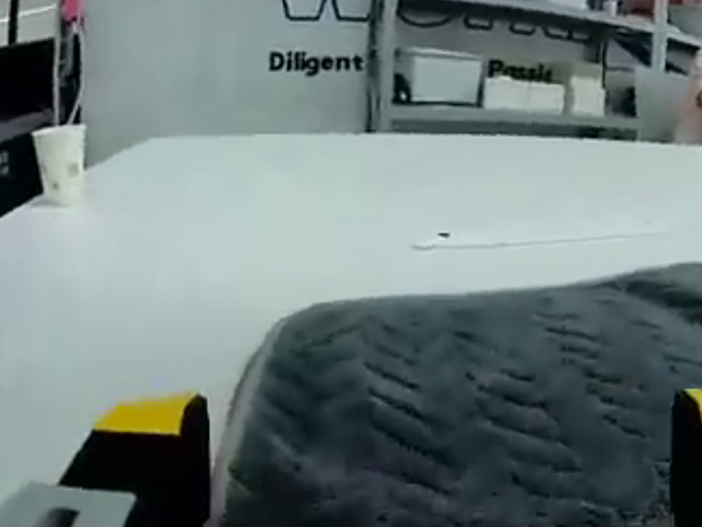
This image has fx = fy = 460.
Prompt: Give the depth of the spot at pixel 368,96 relative to the camera. I need it in cm. Digits only.
Response: 248.0

Prompt: how much further back is the spot at pixel 582,14 compared to the spot at pixel 258,145
I need it in cm. Digits only.
Response: 95.9

Prompt: Compared with the spot at pixel 504,400, is the spot at pixel 469,42 farther from the camera?
Response: Yes

Prompt: Is the spot at pixel 629,327 at less than 40 cm from the camera?
Response: Yes

